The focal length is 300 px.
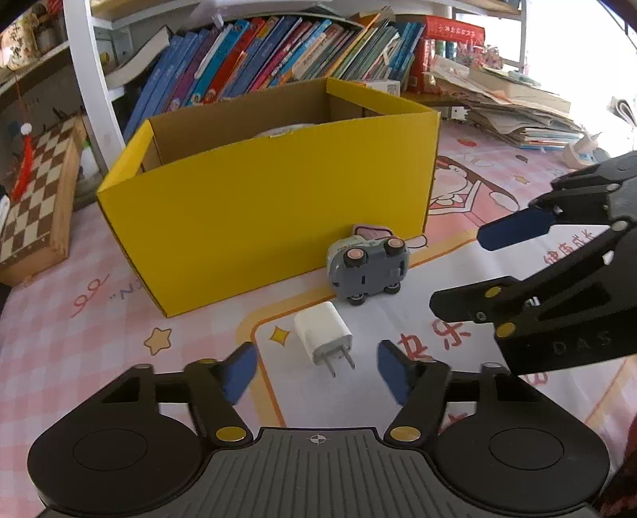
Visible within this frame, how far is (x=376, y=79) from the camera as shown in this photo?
1.672ft

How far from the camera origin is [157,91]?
0.40 metres

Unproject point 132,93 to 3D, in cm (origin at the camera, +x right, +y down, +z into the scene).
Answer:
(-34.4, -33.4, 39.1)

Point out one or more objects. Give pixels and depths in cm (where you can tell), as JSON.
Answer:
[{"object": "yellow cardboard box", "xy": [275, 207], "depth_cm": 18.7}, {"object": "grey toy car", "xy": [368, 265], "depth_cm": 19.8}, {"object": "wooden chessboard", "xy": [32, 199]}, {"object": "white plug charger", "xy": [325, 337], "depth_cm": 17.0}, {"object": "pink checked desk mat", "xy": [80, 319], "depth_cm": 21.9}]

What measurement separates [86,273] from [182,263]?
0.19m

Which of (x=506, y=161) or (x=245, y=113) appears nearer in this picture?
(x=245, y=113)

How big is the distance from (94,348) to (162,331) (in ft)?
0.24

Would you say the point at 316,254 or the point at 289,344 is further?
the point at 316,254

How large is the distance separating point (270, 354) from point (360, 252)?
3.54 inches

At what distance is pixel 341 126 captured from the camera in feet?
0.54

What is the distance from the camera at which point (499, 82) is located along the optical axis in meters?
0.39

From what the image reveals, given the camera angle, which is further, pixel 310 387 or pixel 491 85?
pixel 491 85

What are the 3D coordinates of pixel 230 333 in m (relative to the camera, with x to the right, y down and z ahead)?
(-0.064, 0.042, 0.204)

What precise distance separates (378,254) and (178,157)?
281 mm

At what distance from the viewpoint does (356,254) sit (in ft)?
0.62

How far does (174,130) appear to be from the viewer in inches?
11.61

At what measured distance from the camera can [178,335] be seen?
20.5 centimetres

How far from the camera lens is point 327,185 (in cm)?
19.0
